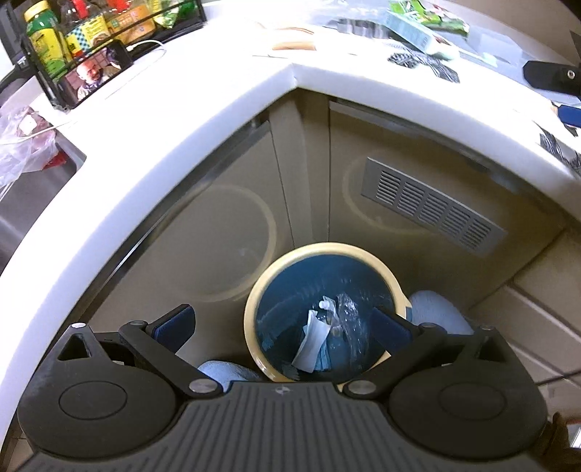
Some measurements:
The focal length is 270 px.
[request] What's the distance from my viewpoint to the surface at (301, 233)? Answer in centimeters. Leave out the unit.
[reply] 58.6
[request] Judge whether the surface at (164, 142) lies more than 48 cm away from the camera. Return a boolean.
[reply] False
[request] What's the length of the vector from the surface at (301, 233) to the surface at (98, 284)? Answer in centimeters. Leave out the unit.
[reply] 43.7
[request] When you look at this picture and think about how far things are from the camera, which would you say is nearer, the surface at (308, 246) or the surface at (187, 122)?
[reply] surface at (187, 122)
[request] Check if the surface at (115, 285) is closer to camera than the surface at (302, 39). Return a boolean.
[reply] True
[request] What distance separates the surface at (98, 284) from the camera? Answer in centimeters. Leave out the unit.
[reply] 21.3
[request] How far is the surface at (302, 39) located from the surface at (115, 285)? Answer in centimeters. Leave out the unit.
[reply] 36.7
